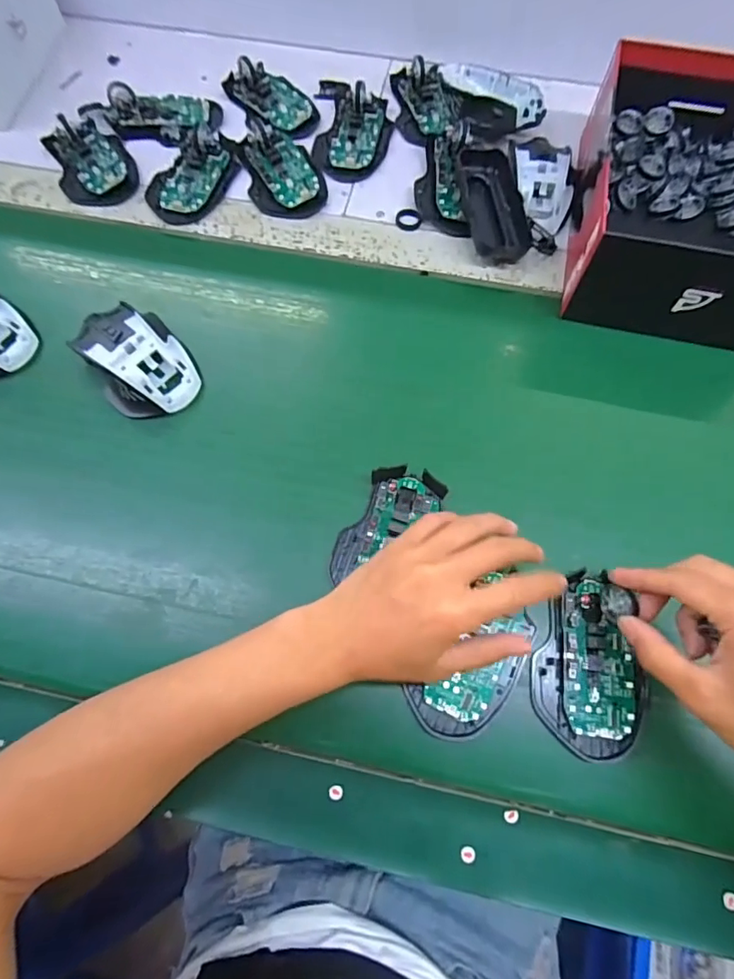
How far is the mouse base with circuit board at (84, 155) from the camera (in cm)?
49.6
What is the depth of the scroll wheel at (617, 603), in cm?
31.8
